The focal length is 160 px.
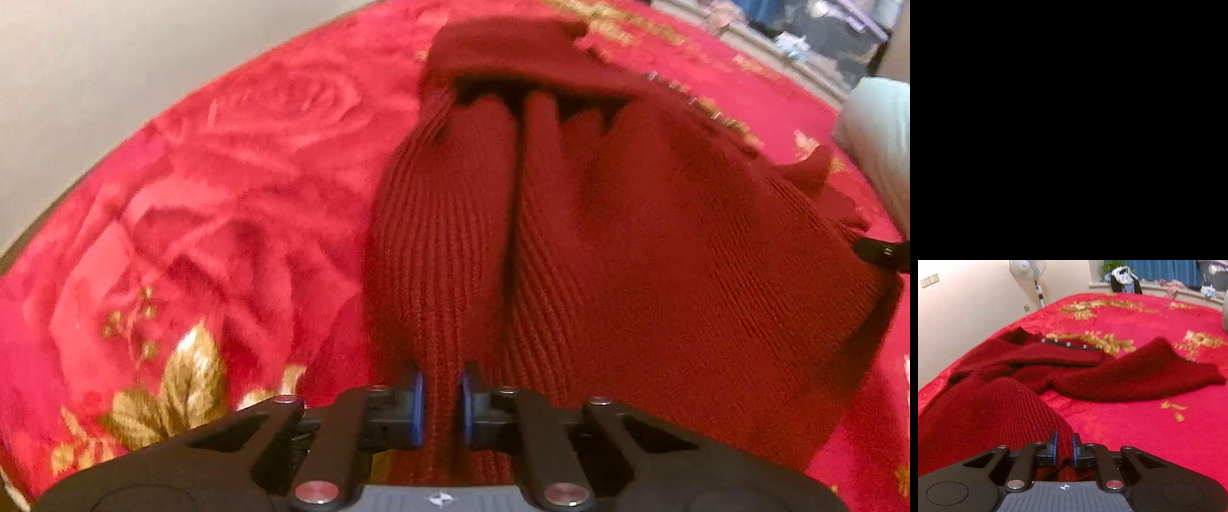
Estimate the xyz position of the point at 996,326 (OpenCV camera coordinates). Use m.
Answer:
(-0.815, -0.659, 1.614)

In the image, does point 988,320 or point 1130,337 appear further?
point 988,320

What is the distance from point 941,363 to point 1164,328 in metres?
1.601

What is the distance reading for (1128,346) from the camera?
0.432 meters

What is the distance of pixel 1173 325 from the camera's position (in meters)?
0.549

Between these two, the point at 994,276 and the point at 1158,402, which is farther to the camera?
the point at 994,276

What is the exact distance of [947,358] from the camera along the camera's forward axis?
117.9 centimetres

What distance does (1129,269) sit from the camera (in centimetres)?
146.4

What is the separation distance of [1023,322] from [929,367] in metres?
0.993

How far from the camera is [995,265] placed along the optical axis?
1.326 meters

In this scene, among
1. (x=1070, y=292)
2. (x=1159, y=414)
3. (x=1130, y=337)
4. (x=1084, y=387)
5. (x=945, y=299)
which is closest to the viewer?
(x=1159, y=414)

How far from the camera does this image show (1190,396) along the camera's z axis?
0.259m

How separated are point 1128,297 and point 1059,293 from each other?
43.32 inches

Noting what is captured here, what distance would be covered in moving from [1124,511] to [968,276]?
183.3 centimetres

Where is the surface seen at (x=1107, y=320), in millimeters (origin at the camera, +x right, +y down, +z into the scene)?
(138, -262, 629)

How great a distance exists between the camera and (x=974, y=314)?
4.385 ft

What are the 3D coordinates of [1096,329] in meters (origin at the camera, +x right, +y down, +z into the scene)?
(0.084, -0.195, 0.556)

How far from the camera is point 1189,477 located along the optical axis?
2.03 inches

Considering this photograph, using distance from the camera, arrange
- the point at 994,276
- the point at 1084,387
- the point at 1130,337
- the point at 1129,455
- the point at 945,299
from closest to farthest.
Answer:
the point at 1129,455, the point at 1084,387, the point at 1130,337, the point at 945,299, the point at 994,276

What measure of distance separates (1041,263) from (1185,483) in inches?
78.43

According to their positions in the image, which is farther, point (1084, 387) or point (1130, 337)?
point (1130, 337)

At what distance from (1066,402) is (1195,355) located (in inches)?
15.00

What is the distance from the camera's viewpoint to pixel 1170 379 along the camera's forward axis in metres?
0.270
